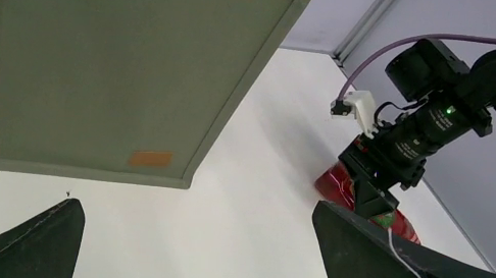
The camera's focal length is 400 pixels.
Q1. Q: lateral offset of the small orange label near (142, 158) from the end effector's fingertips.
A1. 75 millimeters to the left

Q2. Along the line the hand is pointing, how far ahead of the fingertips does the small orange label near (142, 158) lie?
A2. roughly 225 millimeters

